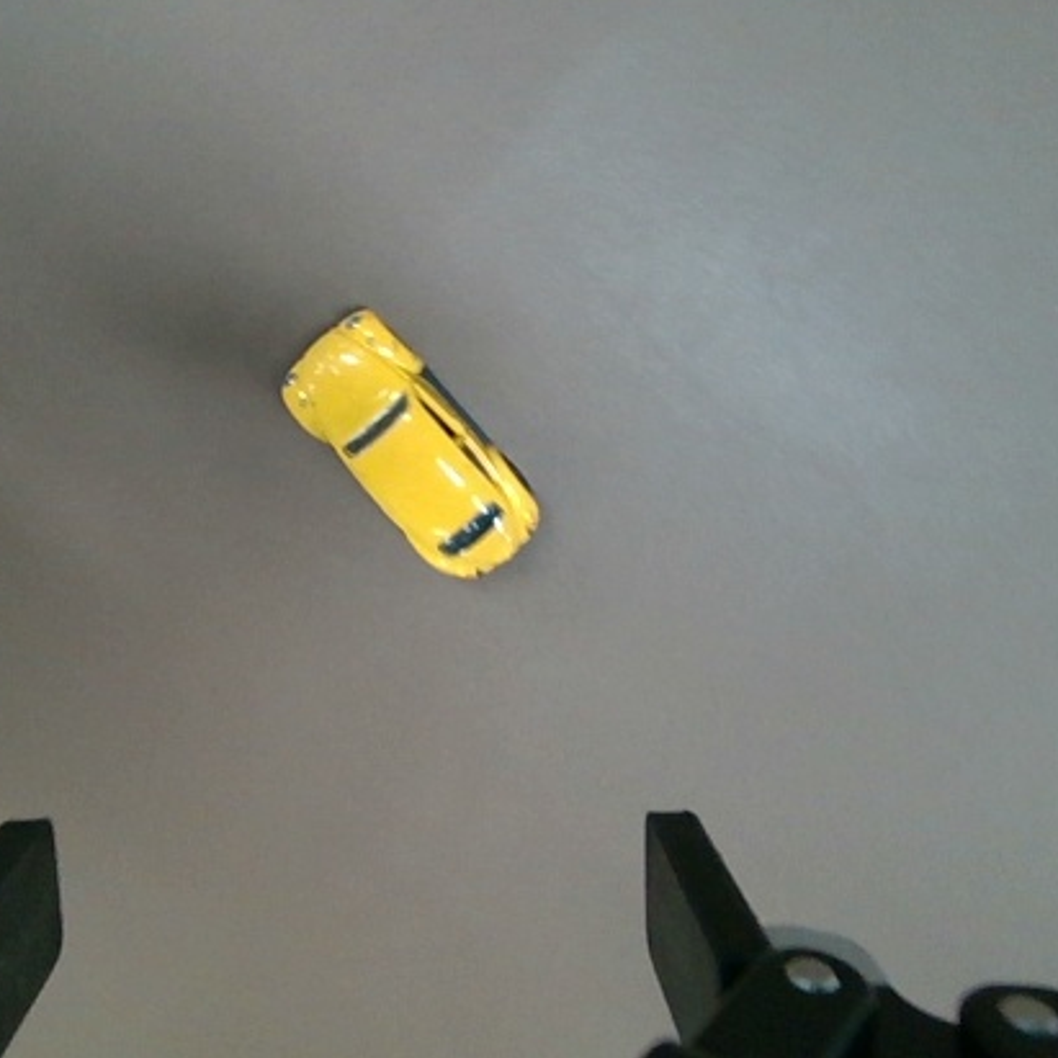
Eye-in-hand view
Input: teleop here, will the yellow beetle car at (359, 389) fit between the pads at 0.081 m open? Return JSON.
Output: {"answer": true}
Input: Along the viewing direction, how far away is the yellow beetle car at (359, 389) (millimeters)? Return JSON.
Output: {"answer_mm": 336}
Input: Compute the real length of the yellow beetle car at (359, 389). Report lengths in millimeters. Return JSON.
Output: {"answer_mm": 99}
